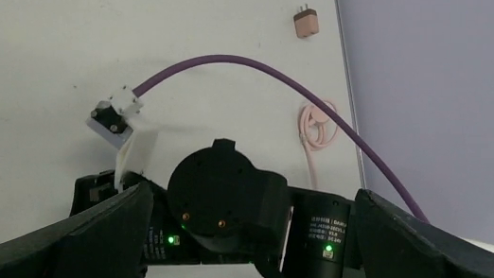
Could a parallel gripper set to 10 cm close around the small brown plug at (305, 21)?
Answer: Yep.
